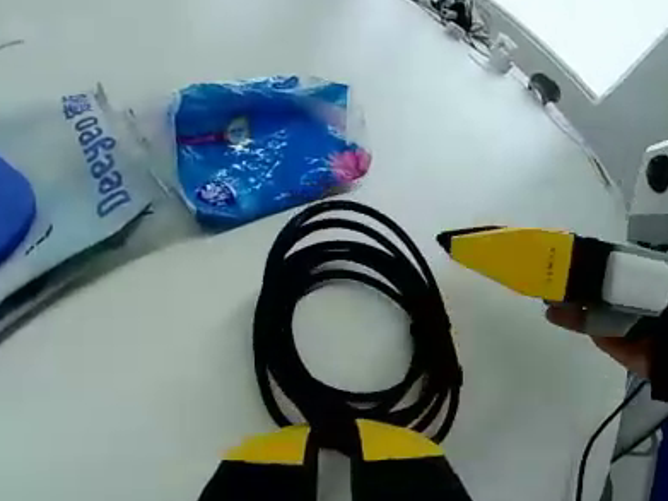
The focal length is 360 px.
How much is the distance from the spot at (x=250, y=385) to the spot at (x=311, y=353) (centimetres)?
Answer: Roughly 3.3 cm.
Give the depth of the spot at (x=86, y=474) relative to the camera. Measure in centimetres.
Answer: Roughly 8.6 cm.
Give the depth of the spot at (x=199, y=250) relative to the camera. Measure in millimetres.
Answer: Roughly 160 mm.
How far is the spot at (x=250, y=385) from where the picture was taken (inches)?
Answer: Roughly 5.4 in.
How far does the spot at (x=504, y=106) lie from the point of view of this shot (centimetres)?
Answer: Roughly 61.3 cm.
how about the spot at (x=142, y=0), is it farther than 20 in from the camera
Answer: Nope.
